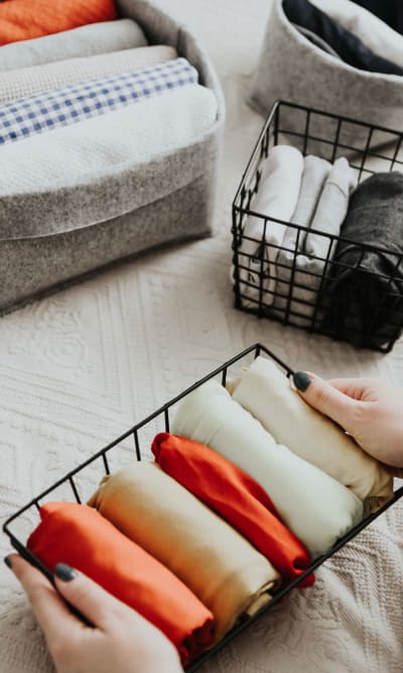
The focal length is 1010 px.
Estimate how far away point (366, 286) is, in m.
1.058
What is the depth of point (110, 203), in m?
1.096
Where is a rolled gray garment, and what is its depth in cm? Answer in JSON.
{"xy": [296, 240], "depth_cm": 107.0}
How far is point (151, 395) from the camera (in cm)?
109.8
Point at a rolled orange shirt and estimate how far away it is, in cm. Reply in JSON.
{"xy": [122, 573], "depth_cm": 75.7}
